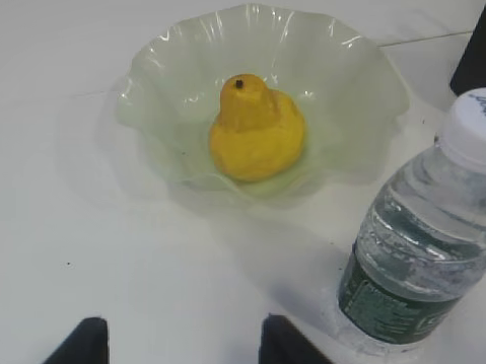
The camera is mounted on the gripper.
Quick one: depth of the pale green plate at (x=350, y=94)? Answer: approx. 41.5 cm
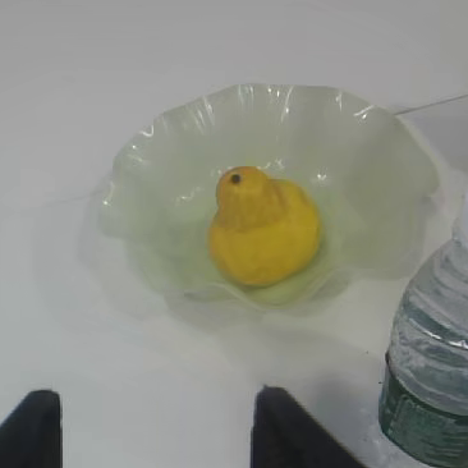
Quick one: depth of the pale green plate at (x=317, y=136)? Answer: approx. 48.1 cm
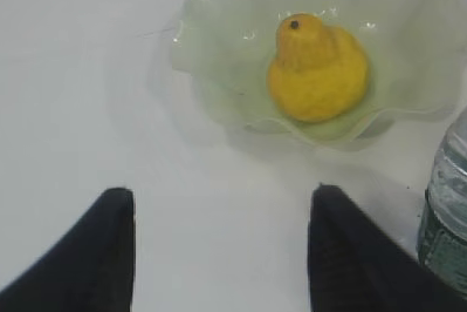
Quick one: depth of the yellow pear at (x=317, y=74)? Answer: approx. 39.6 cm
